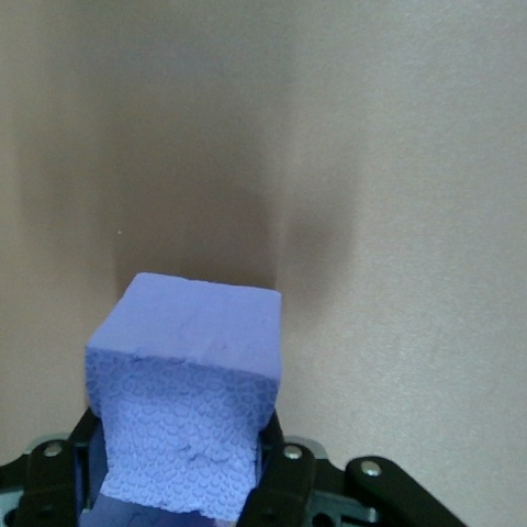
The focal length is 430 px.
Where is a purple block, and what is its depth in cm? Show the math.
Pixel: (183, 356)
Opposite edges: (86, 383), (273, 408)
Size in the image = √((273 - 86)² + (408 - 383)²) = 189 px
Actual size ≈ 5.5 cm
Depth = focal length × actual size / size in the image = 430 × 5.5 / 189 = 12.5 cm
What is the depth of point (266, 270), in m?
0.180
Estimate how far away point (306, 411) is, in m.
0.188
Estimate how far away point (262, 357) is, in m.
0.123
